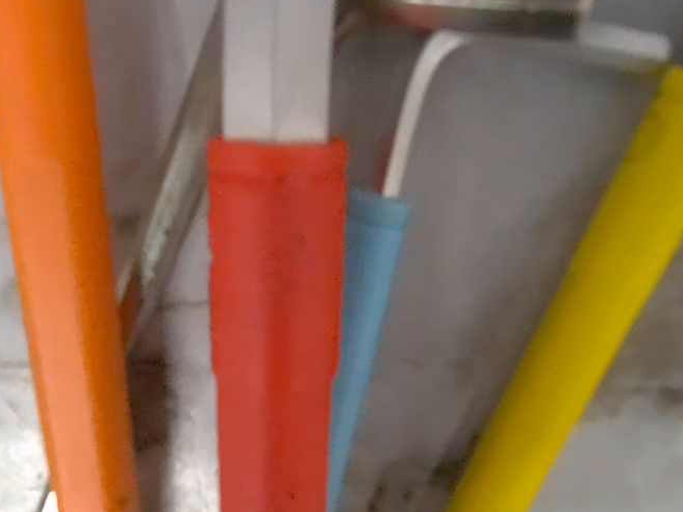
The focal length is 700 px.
Can you see whether the surface at column 11, row 14 or the surface at column 612, row 372 is farther from the camera?
A) the surface at column 11, row 14
B) the surface at column 612, row 372
Answer: B) the surface at column 612, row 372
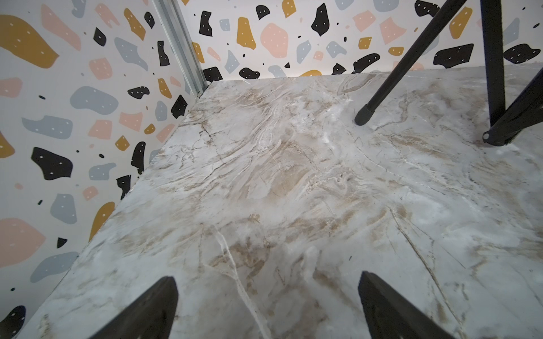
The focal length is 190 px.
Can you see whether the surface at column 85, row 37 or the surface at column 446, row 76 is farther from the camera?
A) the surface at column 85, row 37
B) the surface at column 446, row 76
Answer: B) the surface at column 446, row 76
